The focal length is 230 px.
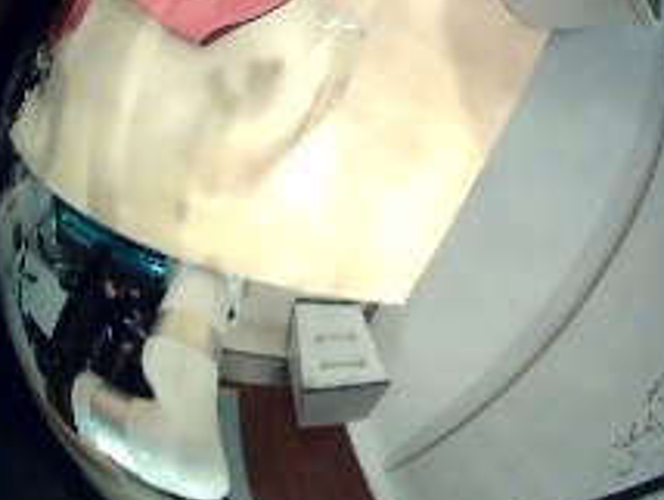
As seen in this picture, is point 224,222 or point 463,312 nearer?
point 224,222

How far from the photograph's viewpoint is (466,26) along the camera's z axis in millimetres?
178

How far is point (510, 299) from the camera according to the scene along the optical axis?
1.973 feet

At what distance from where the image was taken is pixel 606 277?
1.049 feet

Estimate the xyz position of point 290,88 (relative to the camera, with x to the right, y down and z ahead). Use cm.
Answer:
(-5.7, -17.0, 22.4)

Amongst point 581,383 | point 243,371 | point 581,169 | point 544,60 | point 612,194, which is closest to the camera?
point 612,194

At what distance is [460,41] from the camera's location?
192mm

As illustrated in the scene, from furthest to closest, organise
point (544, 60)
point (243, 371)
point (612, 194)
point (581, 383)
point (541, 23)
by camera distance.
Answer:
point (243, 371)
point (544, 60)
point (581, 383)
point (612, 194)
point (541, 23)

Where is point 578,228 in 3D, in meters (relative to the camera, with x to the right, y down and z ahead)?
(0.665, -0.026, 0.404)

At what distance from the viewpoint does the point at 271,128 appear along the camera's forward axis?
0.811 ft

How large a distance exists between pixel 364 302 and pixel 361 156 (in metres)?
1.19

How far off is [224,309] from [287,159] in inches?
9.04

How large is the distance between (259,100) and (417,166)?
0.710 feet

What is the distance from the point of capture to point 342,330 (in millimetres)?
1185

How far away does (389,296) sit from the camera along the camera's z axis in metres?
0.42

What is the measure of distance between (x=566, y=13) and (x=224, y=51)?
0.42 metres

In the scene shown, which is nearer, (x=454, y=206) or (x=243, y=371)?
(x=454, y=206)

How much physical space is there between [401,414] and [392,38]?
1351 mm

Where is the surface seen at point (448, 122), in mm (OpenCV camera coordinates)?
(151, -173, 256)

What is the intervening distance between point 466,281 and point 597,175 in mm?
586

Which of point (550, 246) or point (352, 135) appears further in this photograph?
point (550, 246)

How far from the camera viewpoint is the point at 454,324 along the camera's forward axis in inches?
31.89

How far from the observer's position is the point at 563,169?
1.452ft
